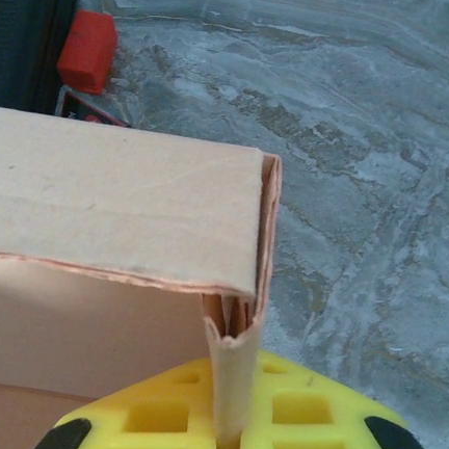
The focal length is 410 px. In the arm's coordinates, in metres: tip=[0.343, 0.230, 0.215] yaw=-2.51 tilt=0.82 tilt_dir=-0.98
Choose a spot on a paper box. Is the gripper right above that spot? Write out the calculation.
Paper box: at (72, 259)
Where the gripper would land: (227, 374)
Offset right in the picture ≈ -0.025 m
Offset up in the picture ≈ 0.016 m
Picture right, in the arm's axes = (cos(yaw), sin(yaw)) = (cos(-2.51), sin(-2.51)) = (-0.807, -0.590)
Picture up, in the arm's axes = (-sin(yaw), cos(yaw)) = (0.590, -0.807)
Move = offset right * picture right + offset up * picture up = -0.025 * (-0.807, -0.590) + 0.016 * (0.590, -0.807) = (0.030, 0.002) m
Target = tip + move = (0.343, 0.230) + (0.030, 0.002) = (0.373, 0.232) m
Distance to move = sqrt(0.030^2 + 0.002^2) = 0.030 m
Lined up (within 0.02 m)? 0.030 >= 0.02, so no
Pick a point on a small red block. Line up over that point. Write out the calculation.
Small red block: at (86, 56)
Where the gripper would land: (227, 374)
Offset right in the picture ≈ -0.100 m
Offset up in the picture ≈ 0.239 m
Picture right, in the arm's axes = (cos(yaw), sin(yaw)) = (cos(-2.51), sin(-2.51)) = (-0.807, -0.590)
Picture up, in the arm's axes = (-sin(yaw), cos(yaw)) = (0.590, -0.807)
Move = offset right * picture right + offset up * picture up = -0.100 * (-0.807, -0.590) + 0.239 * (0.590, -0.807) = (0.222, -0.134) m
Target = tip + move = (0.343, 0.230) + (0.222, -0.134) = (0.565, 0.096) m
Distance to move = sqrt(0.222^2 + (-0.134)^2) = 0.259 m
Already lined up (within 0.02 m)? 0.259 >= 0.02, so no
